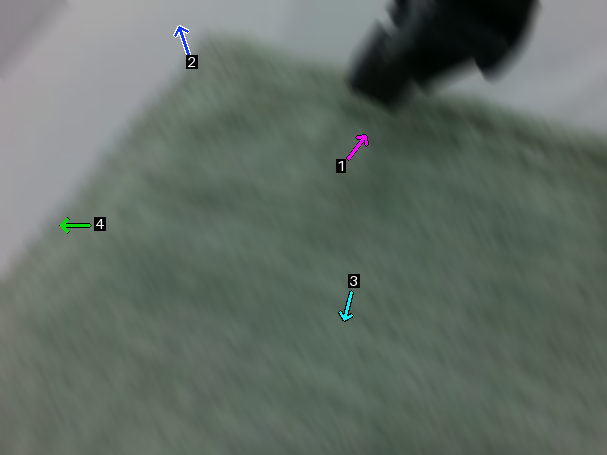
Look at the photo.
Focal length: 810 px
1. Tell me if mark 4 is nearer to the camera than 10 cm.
no
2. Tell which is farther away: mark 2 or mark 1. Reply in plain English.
Mark 2, I'd say.
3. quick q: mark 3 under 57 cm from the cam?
yes
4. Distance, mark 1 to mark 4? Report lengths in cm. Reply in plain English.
The distance is about 11.9 cm.
